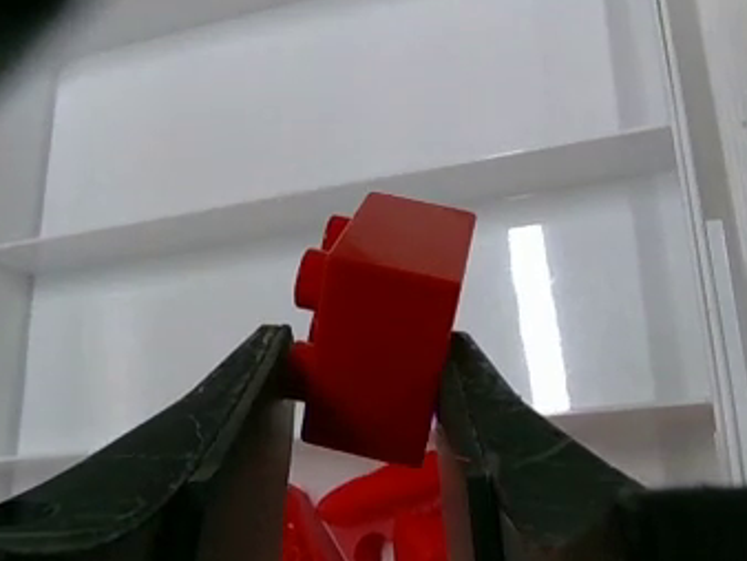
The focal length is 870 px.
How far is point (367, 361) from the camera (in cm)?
12.3
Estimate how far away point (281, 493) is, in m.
0.12
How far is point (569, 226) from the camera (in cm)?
28.1
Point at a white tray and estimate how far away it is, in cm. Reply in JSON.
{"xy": [456, 43], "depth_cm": 31.9}
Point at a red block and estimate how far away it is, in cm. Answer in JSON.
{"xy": [381, 286], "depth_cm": 11.9}
